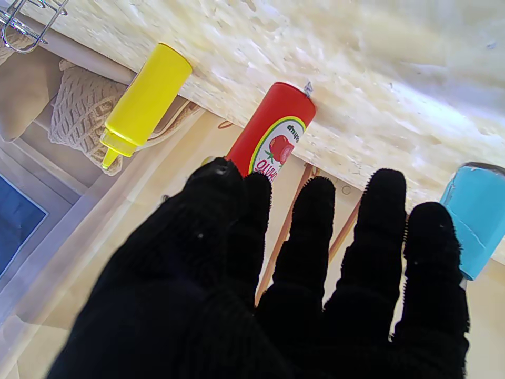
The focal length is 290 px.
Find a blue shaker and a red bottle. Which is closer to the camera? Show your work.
Blue shaker: at (483, 216), depth ~ 18.0 cm
Red bottle: at (275, 134), depth ~ 23.5 cm
Compare the depths: 18.0 < 23.5
Answer: blue shaker
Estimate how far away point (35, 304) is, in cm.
46.9
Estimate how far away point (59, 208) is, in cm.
52.3
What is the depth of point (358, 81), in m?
0.18
